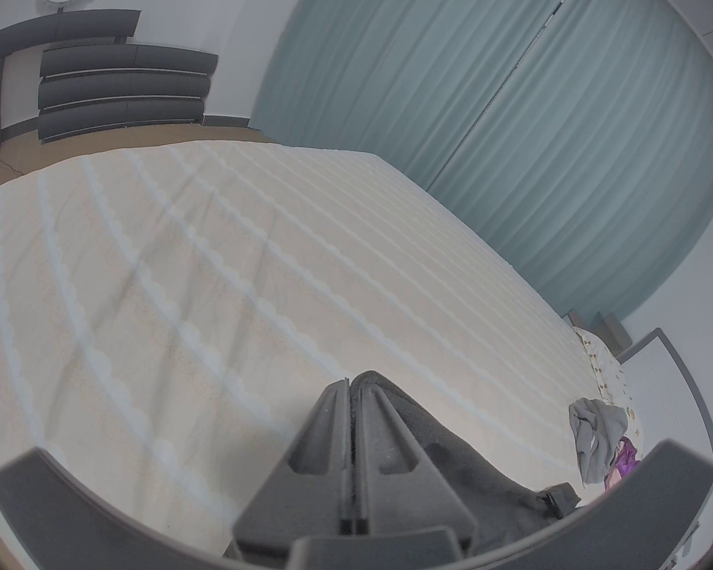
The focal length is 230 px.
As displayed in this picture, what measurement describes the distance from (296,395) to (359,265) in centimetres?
22.0

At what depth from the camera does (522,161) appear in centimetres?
98.8

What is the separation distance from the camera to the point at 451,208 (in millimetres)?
1301

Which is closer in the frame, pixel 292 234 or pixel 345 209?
pixel 292 234

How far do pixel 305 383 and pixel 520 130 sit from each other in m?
1.504

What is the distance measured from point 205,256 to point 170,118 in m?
1.813

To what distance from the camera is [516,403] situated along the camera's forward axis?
1.067ft

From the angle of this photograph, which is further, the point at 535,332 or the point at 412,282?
the point at 535,332

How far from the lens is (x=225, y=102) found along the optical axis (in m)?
1.313

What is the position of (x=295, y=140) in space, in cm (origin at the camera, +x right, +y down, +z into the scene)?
(-48.4, -113.4, 155.7)

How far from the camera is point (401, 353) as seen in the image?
27.9 centimetres

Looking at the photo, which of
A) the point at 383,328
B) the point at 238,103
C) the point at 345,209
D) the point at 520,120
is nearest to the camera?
the point at 383,328

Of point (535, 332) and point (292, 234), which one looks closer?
point (292, 234)

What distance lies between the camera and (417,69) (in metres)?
0.975

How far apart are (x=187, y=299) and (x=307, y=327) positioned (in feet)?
0.404

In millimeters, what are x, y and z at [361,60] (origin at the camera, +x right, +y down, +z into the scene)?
(34, -1438, 1062)

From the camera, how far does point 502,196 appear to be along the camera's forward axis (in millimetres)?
1131

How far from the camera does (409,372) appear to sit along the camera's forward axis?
0.865 feet

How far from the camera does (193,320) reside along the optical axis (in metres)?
0.176

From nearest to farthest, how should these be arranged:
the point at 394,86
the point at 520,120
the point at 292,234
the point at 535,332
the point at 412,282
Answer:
the point at 292,234 < the point at 412,282 < the point at 535,332 < the point at 520,120 < the point at 394,86

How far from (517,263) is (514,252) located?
0.084m

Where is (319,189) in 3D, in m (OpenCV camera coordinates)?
(-0.080, -0.207, 0.466)

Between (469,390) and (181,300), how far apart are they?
36.9 centimetres
